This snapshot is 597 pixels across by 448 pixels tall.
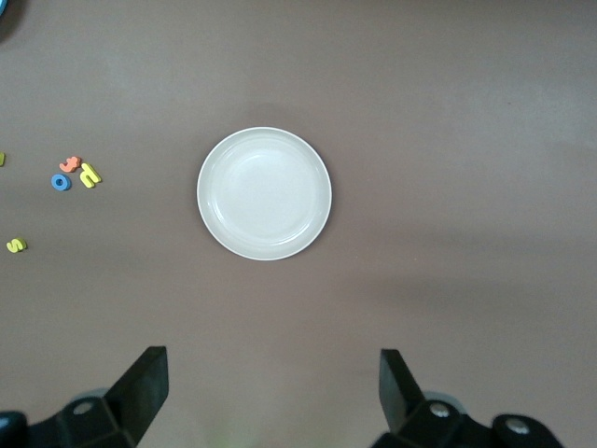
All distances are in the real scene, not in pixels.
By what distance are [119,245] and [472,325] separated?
0.590m

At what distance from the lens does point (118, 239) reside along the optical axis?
579 mm

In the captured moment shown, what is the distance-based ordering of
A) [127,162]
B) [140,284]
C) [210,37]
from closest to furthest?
[210,37], [127,162], [140,284]

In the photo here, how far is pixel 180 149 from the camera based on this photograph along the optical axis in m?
0.545

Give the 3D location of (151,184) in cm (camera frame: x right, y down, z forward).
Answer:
(-23.1, -6.4, 55.8)

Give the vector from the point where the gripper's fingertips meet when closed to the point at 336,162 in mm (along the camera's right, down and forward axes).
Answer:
(64, -154, 379)

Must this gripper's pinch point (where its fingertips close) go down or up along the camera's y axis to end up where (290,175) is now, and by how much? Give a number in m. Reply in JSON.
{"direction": "up", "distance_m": 0.134}

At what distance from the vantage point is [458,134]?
20.81 inches

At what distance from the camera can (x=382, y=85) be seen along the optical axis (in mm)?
517

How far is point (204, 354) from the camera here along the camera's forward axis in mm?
618

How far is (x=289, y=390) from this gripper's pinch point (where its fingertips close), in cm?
51.7

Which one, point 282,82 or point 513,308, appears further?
point 513,308

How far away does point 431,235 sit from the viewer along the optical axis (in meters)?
0.561

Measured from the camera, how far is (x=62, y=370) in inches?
24.95

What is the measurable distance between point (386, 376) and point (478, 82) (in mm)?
509

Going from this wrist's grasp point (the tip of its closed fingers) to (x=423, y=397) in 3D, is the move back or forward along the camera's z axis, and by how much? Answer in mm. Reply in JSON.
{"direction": "back", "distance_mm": 47}

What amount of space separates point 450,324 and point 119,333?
0.557 m

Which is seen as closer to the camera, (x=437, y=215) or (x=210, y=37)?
(x=210, y=37)

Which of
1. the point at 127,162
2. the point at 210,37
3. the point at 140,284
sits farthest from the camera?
the point at 140,284

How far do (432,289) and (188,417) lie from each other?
485 mm

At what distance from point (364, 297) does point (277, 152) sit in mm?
268

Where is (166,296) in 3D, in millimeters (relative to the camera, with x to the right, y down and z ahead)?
(-223, 118, 598)

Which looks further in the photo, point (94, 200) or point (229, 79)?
point (94, 200)

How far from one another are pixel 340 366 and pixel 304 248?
0.216m

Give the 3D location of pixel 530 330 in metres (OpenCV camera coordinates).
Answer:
(0.378, 0.174, 0.590)

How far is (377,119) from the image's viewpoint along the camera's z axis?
528 mm

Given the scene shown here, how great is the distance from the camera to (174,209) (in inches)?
22.28
